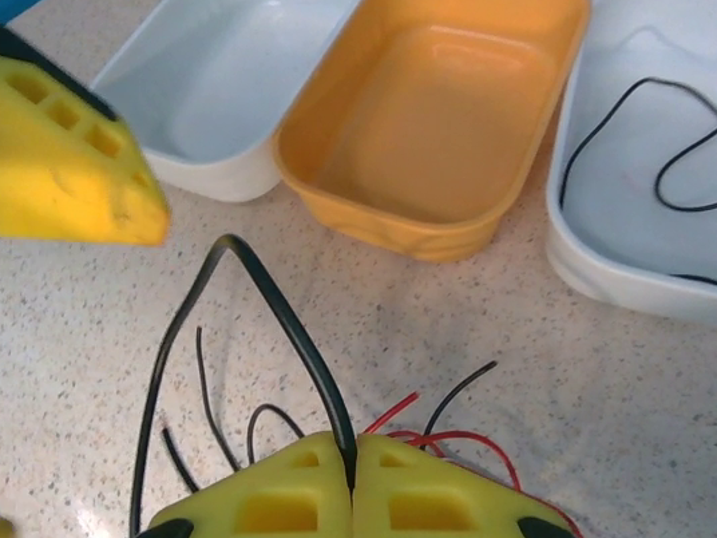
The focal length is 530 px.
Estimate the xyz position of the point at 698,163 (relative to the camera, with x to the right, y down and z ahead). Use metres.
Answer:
(0.238, -0.074, 0.369)

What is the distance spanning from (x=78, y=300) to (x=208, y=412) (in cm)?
13.8

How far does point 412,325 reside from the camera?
13.47 inches

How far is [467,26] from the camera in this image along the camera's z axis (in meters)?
0.441

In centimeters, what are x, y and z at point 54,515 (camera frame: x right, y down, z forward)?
(-18.5, 15.0, 31.0)

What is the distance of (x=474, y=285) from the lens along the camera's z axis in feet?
1.150

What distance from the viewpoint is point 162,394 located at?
1.112ft

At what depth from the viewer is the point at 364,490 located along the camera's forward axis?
2.75 inches

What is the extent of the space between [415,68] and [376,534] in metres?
0.431

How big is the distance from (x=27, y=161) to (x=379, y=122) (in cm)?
30.7

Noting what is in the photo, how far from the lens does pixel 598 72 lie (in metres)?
0.405

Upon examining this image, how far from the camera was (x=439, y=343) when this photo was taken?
335mm

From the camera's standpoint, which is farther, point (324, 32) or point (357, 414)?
point (324, 32)

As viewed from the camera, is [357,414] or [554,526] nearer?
[554,526]

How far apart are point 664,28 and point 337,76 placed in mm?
247

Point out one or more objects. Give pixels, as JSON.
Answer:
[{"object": "black cable", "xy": [276, 300]}]

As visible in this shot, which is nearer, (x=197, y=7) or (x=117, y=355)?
(x=117, y=355)

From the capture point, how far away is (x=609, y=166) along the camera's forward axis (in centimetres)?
37.6
